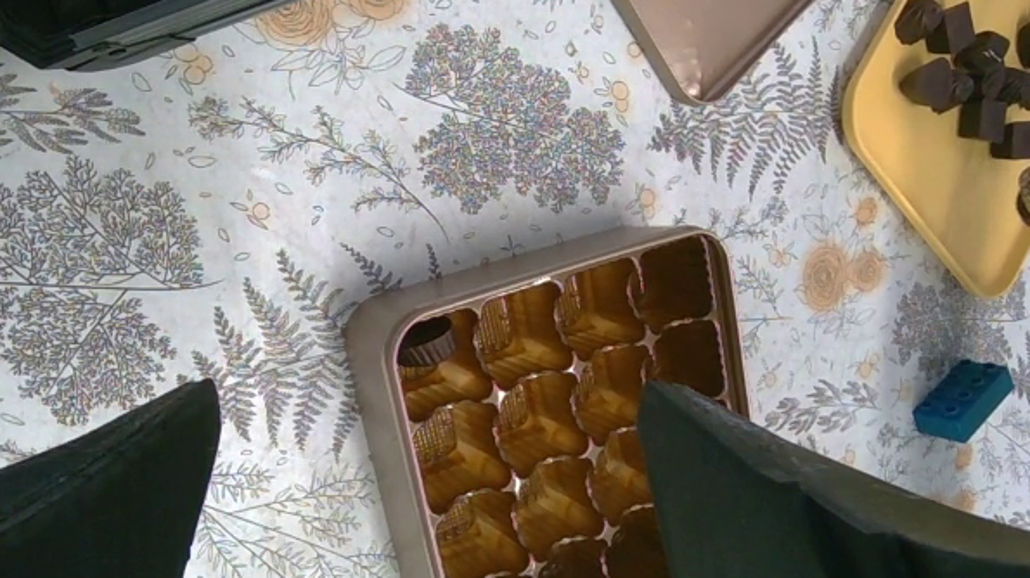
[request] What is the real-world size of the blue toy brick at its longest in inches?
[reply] ~2.7 inches.
